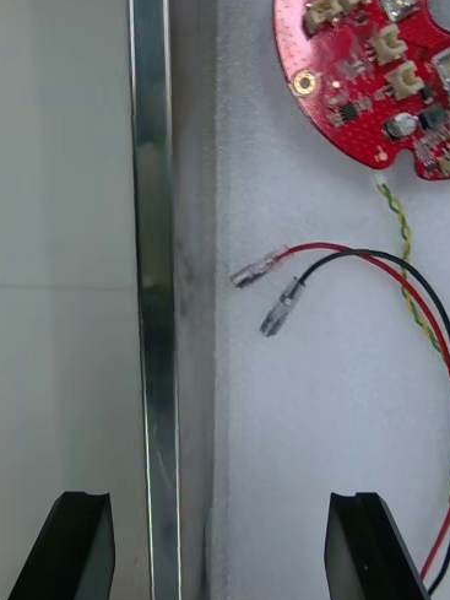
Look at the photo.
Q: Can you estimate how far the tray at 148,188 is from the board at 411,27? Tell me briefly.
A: approx 8.7 centimeters
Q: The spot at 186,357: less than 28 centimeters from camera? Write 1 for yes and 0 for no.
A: 1
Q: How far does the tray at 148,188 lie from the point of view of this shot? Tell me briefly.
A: Close to 13.9 centimeters.
